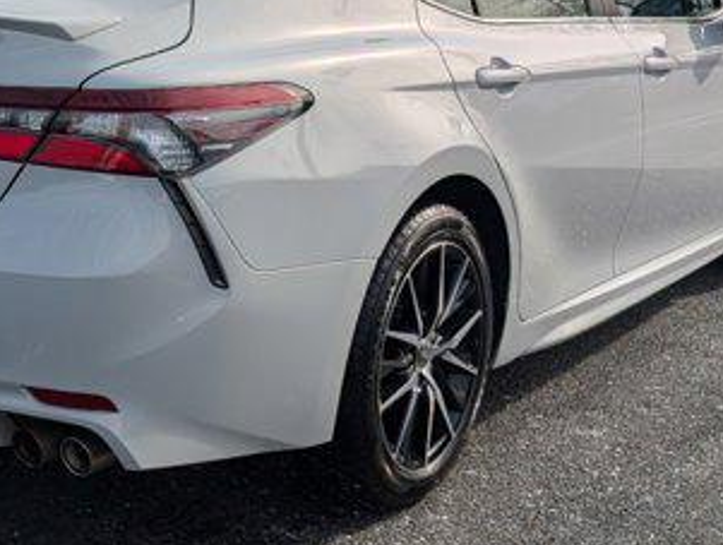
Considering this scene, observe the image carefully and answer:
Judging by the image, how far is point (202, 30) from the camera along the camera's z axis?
330 cm

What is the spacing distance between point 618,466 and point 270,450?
124cm

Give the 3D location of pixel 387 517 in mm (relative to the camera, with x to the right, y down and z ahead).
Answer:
(59, 568, 3871)

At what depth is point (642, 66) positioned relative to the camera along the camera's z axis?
15.7 ft

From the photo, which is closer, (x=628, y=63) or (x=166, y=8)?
(x=166, y=8)

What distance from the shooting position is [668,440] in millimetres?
4515

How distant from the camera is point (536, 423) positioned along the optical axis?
4582 millimetres

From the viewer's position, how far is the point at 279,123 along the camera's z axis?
3.28 metres

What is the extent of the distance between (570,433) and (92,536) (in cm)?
145

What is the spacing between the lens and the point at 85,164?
9.98ft

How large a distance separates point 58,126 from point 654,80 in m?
2.31

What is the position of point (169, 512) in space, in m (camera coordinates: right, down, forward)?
(-0.45, 0.56, 3.84)

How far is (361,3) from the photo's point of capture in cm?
370

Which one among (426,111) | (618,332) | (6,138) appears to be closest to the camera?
(6,138)

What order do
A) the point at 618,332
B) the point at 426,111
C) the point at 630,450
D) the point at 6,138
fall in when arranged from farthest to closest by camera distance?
the point at 618,332 > the point at 630,450 > the point at 426,111 > the point at 6,138

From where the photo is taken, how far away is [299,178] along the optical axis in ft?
10.8

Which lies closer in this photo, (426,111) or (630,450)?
(426,111)

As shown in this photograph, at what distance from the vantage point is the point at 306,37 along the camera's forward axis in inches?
137

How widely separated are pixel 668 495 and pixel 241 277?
1.45 meters

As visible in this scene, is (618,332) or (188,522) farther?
(618,332)

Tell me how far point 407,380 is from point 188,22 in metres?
1.01

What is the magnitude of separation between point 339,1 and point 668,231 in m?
1.83

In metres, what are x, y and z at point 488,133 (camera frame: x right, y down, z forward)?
(0.30, -0.33, 3.95)
